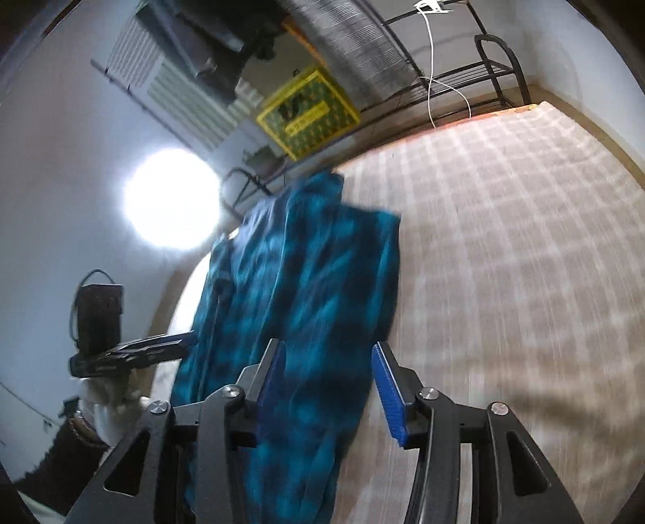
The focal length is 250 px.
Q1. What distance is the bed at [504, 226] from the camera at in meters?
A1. 0.193

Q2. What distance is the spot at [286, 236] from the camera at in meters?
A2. 0.346

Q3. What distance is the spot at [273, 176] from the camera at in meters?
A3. 1.062

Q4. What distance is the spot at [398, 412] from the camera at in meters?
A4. 0.074

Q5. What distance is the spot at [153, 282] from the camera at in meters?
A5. 2.346

